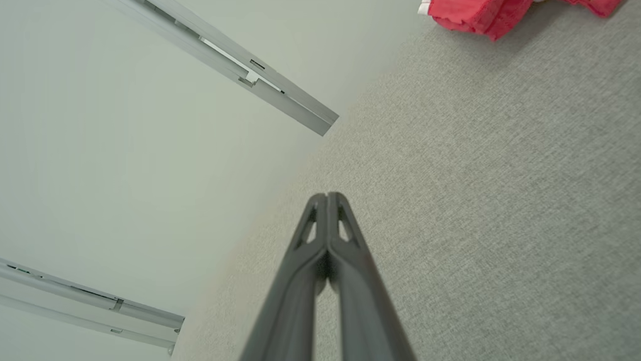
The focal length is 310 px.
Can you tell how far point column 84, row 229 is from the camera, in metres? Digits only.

0.975

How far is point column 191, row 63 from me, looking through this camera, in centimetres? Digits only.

70.5

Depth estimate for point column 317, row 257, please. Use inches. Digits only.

3.0

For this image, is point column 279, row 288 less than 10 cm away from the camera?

yes

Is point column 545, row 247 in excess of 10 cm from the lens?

yes

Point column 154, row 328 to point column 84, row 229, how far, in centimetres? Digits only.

51.2

